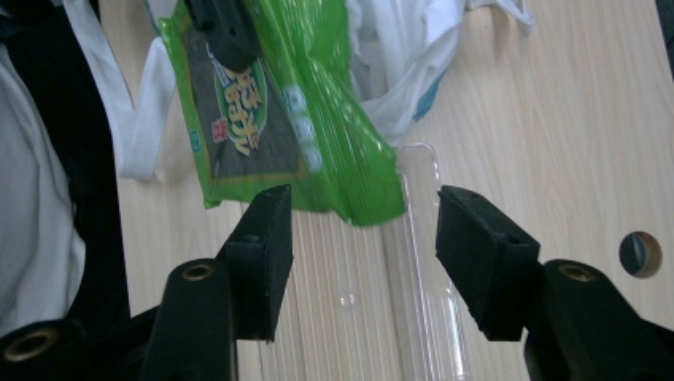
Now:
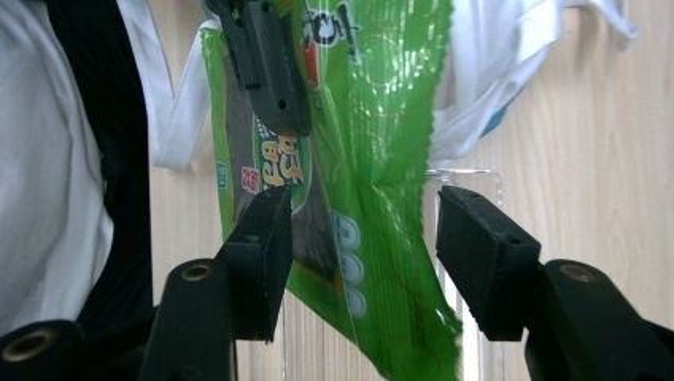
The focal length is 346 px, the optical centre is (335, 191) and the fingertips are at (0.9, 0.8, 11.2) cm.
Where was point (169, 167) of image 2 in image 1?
[135, 177]
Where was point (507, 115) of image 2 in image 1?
[440, 99]
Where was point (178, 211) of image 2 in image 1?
[148, 221]
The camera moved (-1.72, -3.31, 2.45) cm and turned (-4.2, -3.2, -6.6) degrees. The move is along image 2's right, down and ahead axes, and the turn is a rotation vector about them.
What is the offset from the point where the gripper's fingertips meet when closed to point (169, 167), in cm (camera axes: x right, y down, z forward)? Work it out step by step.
Match in image 1: (135, 177)
Lens distortion: small
With the camera's turn undone = (135, 177) rotated by (4.2, 3.2, 6.6) degrees = (163, 131)
Disparity in y = 131 - 167 = -36 px
Pixels from centre = 131 - 191 = -60 px
Depth = (focal length * move down - pixels from centre * move ahead) / disparity = (346 * (-3.31) - (-60) * 2.45) / (-36) = (-1145.26 - (-147)) / (-36) = -998.26 / (-36) = 27.7 cm
Right of the camera = (x - centre x) * depth / focal length = (169 - 335) * 27.7 / 346 = -13.3 cm
Down from the camera = (y - centre y) * depth / focal length = (167 - 191) * 27.7 / 346 = -1.9 cm
From the fingertips = (right, down, depth) - fingertips = (-13.3, -1.9, 27.7) - (0.9, 0.8, 11.2) = (-14.2, -2.7, 16.5) cm
Between the fingers? no
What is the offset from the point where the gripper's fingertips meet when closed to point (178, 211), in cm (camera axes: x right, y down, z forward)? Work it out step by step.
Match in image 1: (148, 221)
Lens distortion: small
With the camera's turn undone = (148, 221) rotated by (4.2, 3.2, 6.6) degrees = (172, 175)
Disparity in y = 175 - 211 = -36 px
Pixels from centre = 175 - 191 = -16 px
Depth = (focal length * move down - pixels from centre * move ahead) / disparity = (346 * (-3.31) - (-16) * 2.45) / (-36) = (-1145.26 - (-39.2)) / (-36) = -1106.06 / (-36) = 30.7 cm
Right of the camera = (x - centre x) * depth / focal length = (178 - 335) * 30.7 / 346 = -13.9 cm
Down from the camera = (y - centre y) * depth / focal length = (211 - 191) * 30.7 / 346 = 1.8 cm
From the fingertips = (right, down, depth) - fingertips = (-13.9, 1.8, 30.7) - (0.9, 0.8, 11.2) = (-14.8, 1.0, 19.5) cm
Between the fingers? no
